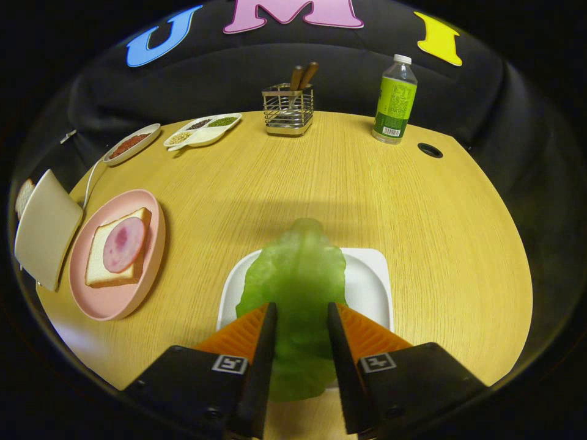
> From this vantage point, how far off is the white tray at (366, 287)?
[1] 0.25 meters [2] 0.10 meters [3] 0.16 meters
3
> what depth is the table at (335, 184) at
[1] 0.26 meters [2] 0.13 meters [3] 0.50 meters [4] 0.96 meters
1
> From the camera, how far is the spot at pixel (197, 222)?
[1] 0.23 meters [2] 0.11 meters
1
